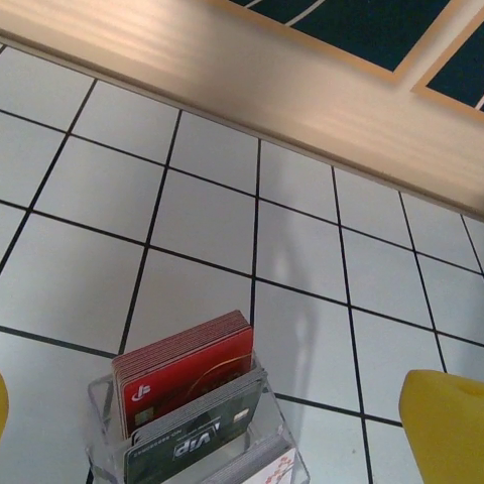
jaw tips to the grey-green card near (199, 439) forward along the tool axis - 0.084 m.
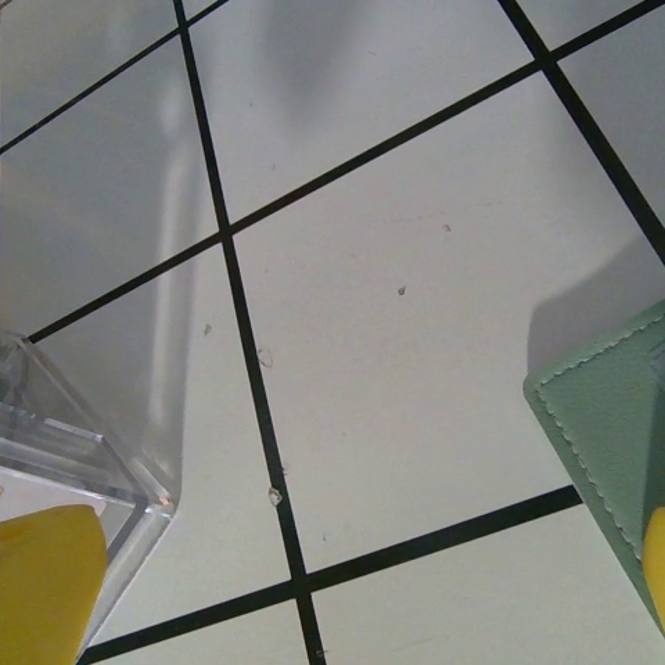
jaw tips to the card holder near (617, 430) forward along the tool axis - 0.018 m.
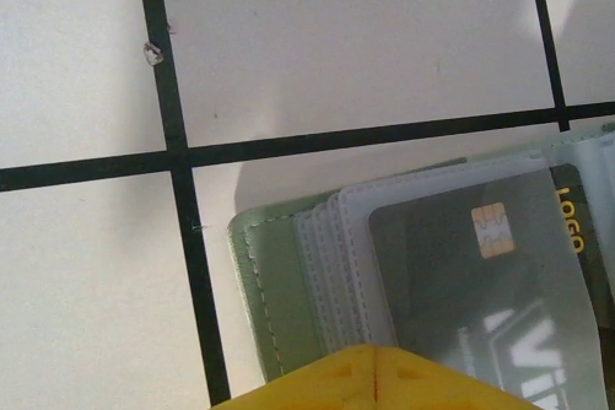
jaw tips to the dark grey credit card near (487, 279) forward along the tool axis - 0.016 m.
